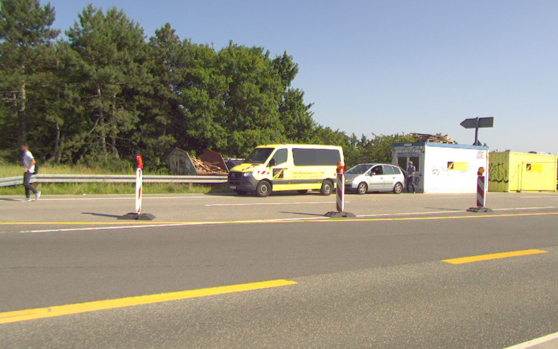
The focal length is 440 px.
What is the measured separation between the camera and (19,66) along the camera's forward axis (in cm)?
3026

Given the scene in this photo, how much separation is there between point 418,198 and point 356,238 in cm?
1021

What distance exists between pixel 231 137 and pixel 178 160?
6.00 metres

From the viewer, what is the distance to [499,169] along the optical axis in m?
30.2

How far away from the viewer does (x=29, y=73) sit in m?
29.1

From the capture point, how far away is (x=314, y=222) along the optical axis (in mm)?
10677

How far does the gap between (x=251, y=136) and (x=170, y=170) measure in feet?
20.0

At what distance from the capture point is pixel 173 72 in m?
29.0

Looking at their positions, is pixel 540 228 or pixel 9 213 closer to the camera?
pixel 9 213

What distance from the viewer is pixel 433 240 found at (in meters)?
9.31

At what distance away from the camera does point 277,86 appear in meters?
33.4

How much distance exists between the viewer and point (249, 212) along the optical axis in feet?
39.6

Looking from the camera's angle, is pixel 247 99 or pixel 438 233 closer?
pixel 438 233

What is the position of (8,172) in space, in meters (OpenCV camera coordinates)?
(-10.77, -0.07, 17.31)

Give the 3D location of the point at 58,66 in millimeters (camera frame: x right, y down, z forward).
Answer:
(-13849, -6545, 27394)

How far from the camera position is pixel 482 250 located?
340 inches

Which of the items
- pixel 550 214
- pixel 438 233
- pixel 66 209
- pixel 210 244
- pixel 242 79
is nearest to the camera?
pixel 210 244

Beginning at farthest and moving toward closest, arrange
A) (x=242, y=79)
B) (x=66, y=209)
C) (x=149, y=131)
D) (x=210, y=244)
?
(x=149, y=131), (x=242, y=79), (x=66, y=209), (x=210, y=244)

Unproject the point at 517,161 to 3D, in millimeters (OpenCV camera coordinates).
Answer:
(16069, -836, 30560)

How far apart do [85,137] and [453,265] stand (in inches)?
1158

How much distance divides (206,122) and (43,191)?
50.2 feet

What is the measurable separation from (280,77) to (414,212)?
2279 cm

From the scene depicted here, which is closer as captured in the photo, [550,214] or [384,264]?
[384,264]
